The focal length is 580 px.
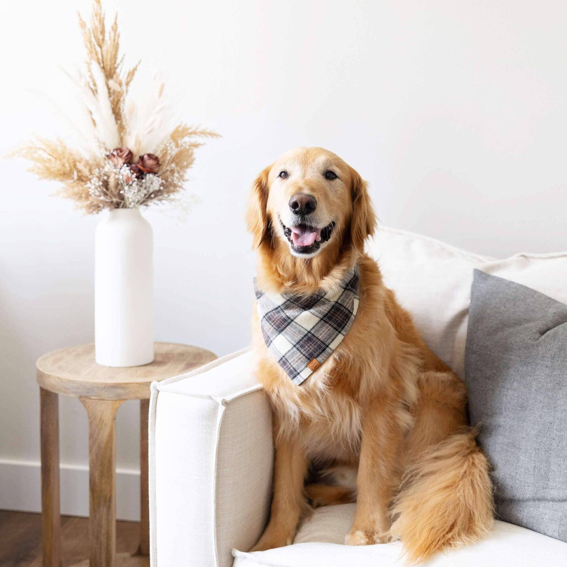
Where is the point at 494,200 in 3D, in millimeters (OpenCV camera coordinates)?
(770, -302, 2111)

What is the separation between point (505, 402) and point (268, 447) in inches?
22.6

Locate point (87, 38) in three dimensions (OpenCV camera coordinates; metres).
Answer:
(-0.58, -0.72, 1.71)

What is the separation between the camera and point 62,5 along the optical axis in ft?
7.27

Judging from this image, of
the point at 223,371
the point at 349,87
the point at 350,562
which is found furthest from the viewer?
the point at 349,87

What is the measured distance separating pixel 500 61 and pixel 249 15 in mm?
918

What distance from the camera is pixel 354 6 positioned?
2.08m

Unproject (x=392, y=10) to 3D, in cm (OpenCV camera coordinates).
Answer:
(39, -98, 207)

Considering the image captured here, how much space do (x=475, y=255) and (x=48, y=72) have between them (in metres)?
1.73

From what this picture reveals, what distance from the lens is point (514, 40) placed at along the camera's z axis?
2018mm

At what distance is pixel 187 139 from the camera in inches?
85.4

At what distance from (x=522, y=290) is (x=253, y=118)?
3.96 ft

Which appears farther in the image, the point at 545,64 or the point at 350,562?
the point at 545,64

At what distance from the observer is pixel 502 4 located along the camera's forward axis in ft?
6.59

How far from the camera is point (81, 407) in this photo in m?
2.39

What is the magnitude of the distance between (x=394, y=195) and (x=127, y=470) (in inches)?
60.4

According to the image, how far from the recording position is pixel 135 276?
5.81 ft

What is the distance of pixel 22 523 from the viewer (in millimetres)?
2322

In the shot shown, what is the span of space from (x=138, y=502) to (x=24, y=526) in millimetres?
448

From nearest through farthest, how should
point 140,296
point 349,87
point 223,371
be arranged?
point 223,371, point 140,296, point 349,87

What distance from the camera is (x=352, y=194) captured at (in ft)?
4.98

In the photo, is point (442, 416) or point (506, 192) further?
point (506, 192)

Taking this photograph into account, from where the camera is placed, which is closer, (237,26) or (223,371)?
(223,371)
